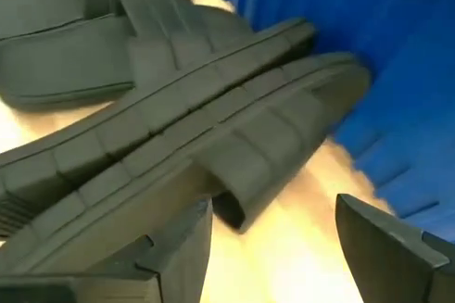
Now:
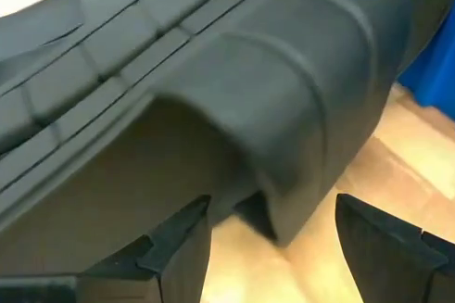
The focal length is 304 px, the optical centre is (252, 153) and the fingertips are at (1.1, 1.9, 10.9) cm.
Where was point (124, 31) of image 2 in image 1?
[166, 104]
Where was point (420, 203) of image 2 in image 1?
[322, 207]
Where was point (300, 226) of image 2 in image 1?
[253, 222]
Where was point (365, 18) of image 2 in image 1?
[305, 128]
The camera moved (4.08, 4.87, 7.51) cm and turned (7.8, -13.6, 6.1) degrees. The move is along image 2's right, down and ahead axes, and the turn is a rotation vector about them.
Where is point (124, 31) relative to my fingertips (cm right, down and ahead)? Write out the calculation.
In image 1: (166, 104)
Lens distortion: small
With the camera's turn undone = (166, 104) rotated by (-7.8, 13.6, -6.1) degrees = (239, 152)
Parallax in y = 152 - 31 = 121 px
Pixels from centre = 152 - 153 = -1 px
Depth = (focal length * move down - pixels from centre * move ahead) / parallax = (304 * 4.87 - (-1) * 7.51) / 121 = (1480.48 - (-7.51)) / 121 = 1487.99 / 121 = 12.3 cm
Right of the camera = (x - centre x) * depth / focal length = (124 - 252) * 12.3 / 304 = -5.2 cm
Down from the camera = (y - centre y) * depth / focal length = (31 - 153) * 12.3 / 304 = -4.9 cm
Offset = (right, down, depth) - fingertips = (-5.2, -4.9, 12.3) - (1.1, 1.9, 10.9) = (-6.3, -6.8, 1.4) cm
If I closed now, would that point be between the fingertips? no
